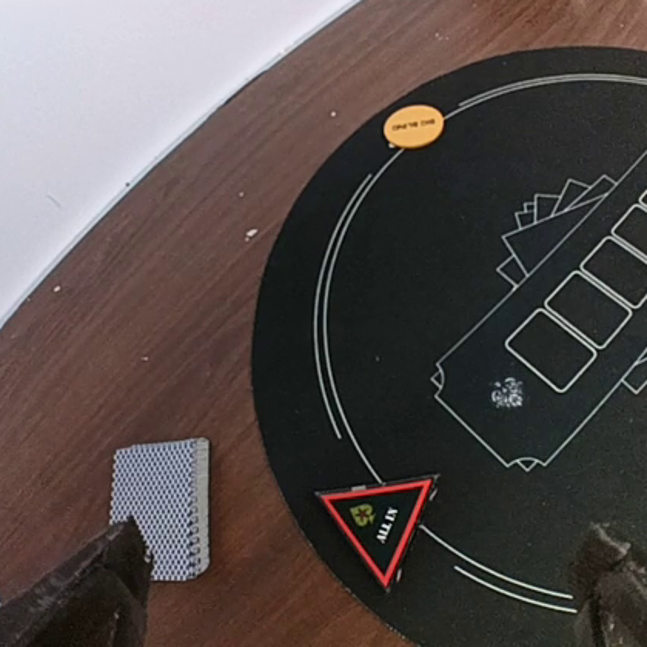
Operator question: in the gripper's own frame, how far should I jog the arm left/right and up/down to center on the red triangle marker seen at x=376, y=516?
10 millimeters right, 126 millimeters down.
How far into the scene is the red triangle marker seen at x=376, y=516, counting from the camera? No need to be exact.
256 millimeters.
